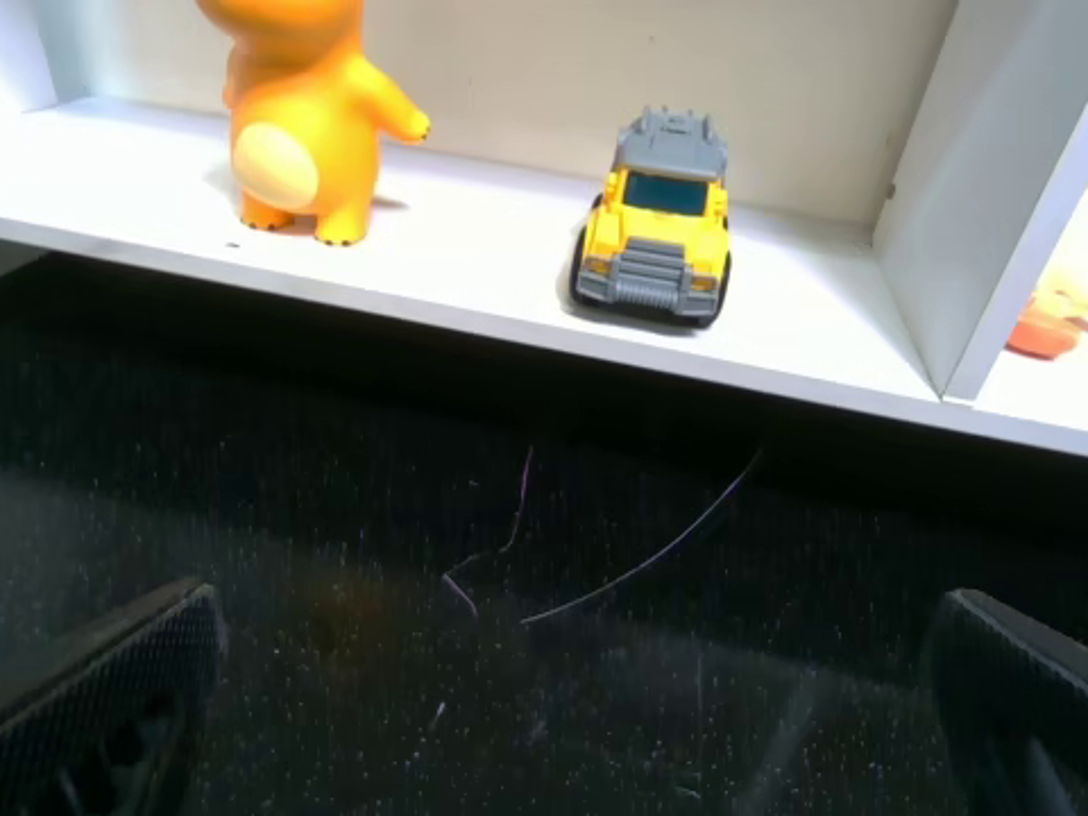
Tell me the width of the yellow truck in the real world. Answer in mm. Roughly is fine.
55

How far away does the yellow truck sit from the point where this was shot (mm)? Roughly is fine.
287

